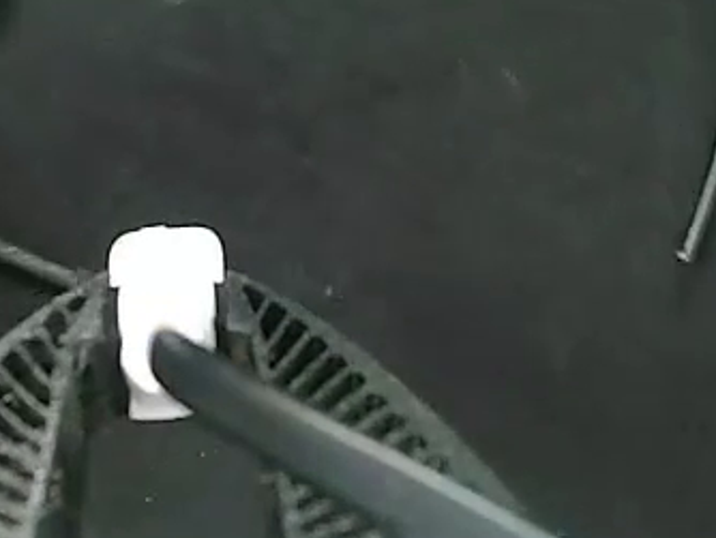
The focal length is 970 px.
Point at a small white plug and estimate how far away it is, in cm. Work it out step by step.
Position in the image: (166, 269)
Opposite edges: (118, 322), (226, 322)
Size in pixels = 226 − 118 = 108 px
Real size ≈ 1.4 cm
Distance = focal length × real size / size in pixels = 970 × 1.4 / 108 = 12.6 cm
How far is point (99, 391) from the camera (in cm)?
11.6
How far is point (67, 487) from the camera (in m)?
0.10
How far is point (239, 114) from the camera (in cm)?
21.6
